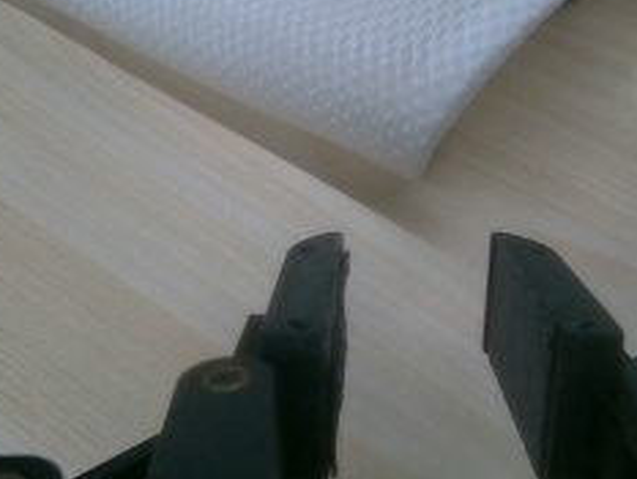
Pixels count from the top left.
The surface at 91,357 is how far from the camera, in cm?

Somewhere near 15.9 cm.

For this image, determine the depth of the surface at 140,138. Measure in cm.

I'd say 18.0 cm.

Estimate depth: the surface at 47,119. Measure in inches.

7.4 in, roughly.

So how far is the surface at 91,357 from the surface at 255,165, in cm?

The distance is about 6.7 cm.

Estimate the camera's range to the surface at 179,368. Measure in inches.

Roughly 6.0 in from the viewpoint.

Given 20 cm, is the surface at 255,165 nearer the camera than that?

yes

